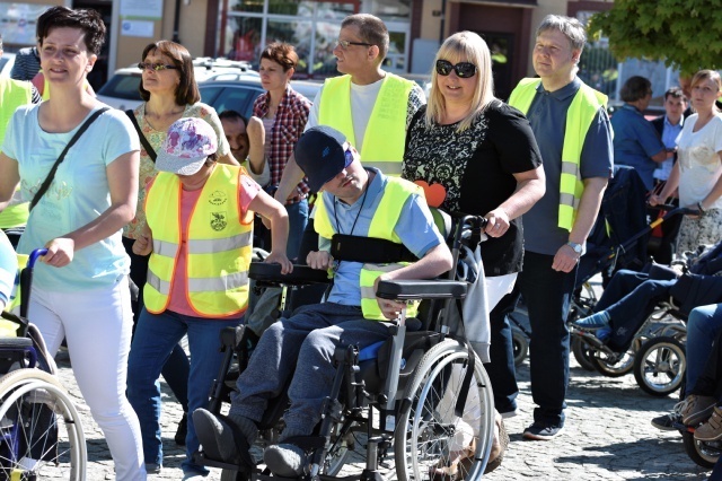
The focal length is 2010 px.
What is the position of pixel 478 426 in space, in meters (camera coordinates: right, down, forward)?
(0.50, 0.78, 8.49)

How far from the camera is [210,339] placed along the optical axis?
8622 millimetres

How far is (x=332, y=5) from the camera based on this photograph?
4250 cm

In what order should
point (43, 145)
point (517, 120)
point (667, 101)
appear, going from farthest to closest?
point (667, 101) > point (517, 120) > point (43, 145)

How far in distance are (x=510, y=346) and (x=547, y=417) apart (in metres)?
0.55

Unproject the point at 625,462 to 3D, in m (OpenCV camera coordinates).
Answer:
(1.32, 1.11, 10.03)

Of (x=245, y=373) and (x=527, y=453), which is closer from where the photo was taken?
(x=245, y=373)

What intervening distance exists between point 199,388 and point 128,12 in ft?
112

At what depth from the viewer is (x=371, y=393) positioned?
757 cm

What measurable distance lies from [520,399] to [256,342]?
13.9ft

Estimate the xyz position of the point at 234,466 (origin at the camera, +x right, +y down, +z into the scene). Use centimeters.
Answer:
(-46, 81, 724)

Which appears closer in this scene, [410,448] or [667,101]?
[410,448]

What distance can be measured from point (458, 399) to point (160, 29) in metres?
34.8

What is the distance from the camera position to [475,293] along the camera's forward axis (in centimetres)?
848

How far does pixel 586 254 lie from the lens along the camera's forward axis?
45.8ft

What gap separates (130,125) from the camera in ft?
24.6

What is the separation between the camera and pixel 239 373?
792cm

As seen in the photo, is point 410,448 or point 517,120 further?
point 517,120

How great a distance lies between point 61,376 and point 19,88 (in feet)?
9.15

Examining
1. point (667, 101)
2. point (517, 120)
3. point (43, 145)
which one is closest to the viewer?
point (43, 145)

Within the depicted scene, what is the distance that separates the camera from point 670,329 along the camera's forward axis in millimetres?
12890

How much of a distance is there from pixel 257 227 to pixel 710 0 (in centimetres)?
1199

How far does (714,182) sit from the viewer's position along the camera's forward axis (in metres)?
15.5
